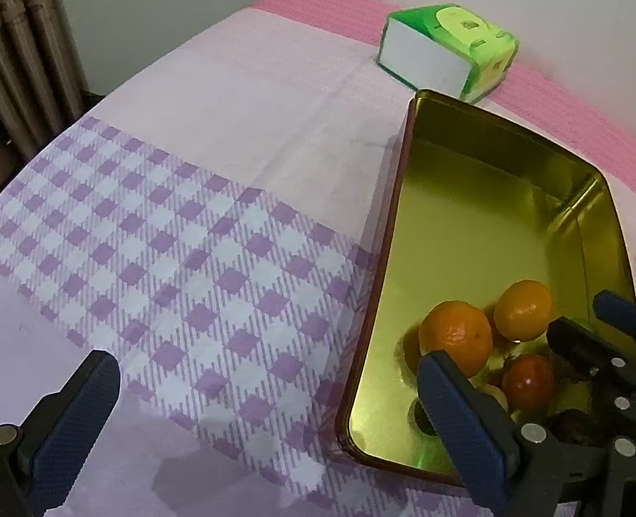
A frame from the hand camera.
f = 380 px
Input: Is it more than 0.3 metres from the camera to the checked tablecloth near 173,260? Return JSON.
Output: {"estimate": false}
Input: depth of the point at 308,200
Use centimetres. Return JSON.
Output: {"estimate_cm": 23.5}
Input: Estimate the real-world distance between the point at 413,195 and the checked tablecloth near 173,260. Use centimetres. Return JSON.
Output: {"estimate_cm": 16.0}
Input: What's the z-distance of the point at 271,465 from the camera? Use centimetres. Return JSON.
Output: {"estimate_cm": 15.8}
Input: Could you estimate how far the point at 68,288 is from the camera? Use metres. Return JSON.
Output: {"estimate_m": 0.183}
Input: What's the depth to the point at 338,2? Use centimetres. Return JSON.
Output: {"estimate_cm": 41.5}
